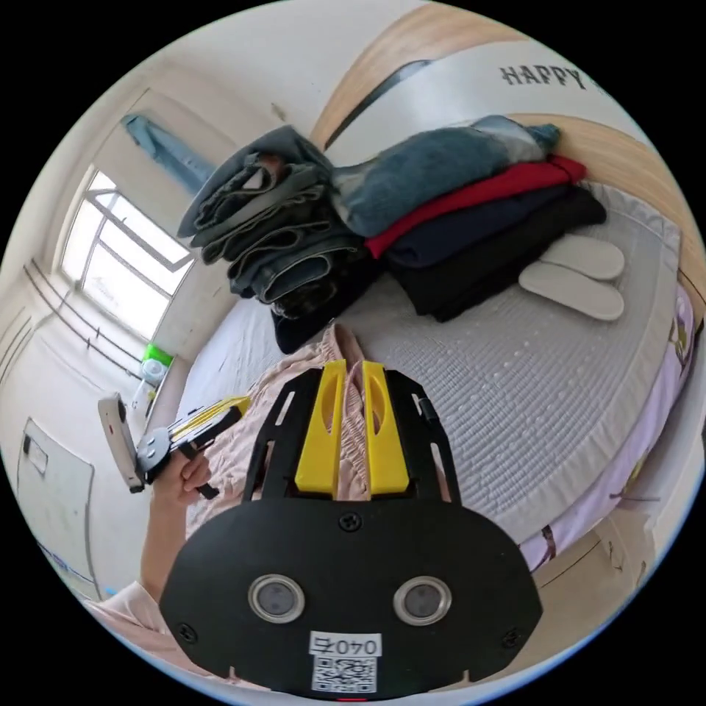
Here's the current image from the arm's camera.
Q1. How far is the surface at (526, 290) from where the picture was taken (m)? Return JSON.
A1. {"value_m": 0.215}

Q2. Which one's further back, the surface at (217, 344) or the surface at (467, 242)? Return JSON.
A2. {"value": "surface at (217, 344)"}

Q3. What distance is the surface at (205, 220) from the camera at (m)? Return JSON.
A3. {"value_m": 0.221}

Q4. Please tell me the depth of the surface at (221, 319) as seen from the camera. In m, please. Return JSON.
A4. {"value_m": 1.819}

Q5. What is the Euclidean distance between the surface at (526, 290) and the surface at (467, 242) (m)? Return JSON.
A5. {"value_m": 0.108}

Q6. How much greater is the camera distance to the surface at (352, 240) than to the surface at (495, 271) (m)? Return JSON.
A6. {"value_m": 0.103}

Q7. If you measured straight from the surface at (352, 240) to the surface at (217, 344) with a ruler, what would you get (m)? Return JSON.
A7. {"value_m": 1.481}

